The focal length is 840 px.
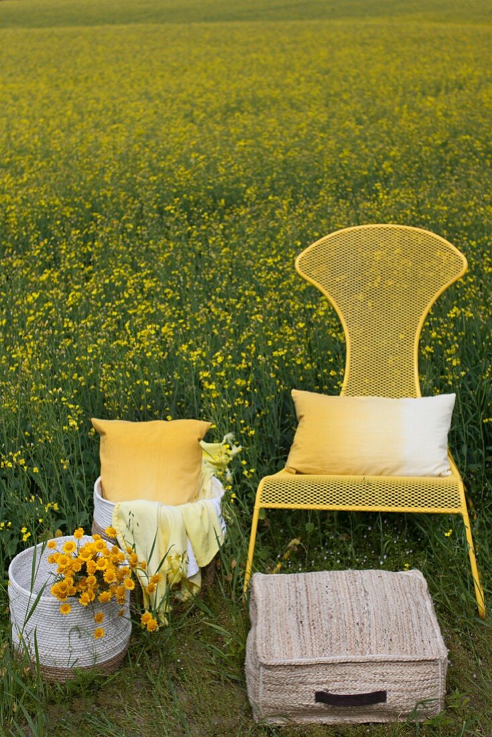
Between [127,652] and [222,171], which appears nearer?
[127,652]

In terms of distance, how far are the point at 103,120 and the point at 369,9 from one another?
9.04ft

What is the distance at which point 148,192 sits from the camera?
6301 millimetres

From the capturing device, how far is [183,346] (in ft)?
11.7

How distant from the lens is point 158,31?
8508 millimetres

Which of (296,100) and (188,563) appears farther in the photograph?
(296,100)

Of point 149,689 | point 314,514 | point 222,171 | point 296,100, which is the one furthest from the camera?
point 296,100

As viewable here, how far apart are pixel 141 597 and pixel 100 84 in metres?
7.23

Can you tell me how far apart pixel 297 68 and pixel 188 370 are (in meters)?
6.08

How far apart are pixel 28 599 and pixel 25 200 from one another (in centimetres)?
485

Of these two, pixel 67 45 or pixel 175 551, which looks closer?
pixel 175 551

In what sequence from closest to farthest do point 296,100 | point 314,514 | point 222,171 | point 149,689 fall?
point 149,689, point 314,514, point 222,171, point 296,100

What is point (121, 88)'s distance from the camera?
8.61 m

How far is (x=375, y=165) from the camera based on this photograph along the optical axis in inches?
269

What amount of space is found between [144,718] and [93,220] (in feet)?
15.2

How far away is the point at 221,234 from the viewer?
18.7 ft

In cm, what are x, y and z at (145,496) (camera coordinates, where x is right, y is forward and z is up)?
(-32, 267, -41)

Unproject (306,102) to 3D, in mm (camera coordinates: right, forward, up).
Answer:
(600, 8305, 2630)

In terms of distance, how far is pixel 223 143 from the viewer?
7.55 metres

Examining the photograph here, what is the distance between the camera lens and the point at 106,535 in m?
2.55

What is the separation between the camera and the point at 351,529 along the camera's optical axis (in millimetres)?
2934

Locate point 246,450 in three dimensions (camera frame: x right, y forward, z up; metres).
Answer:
(0.00, 3.18, -0.31)

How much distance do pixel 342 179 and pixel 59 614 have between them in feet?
16.8
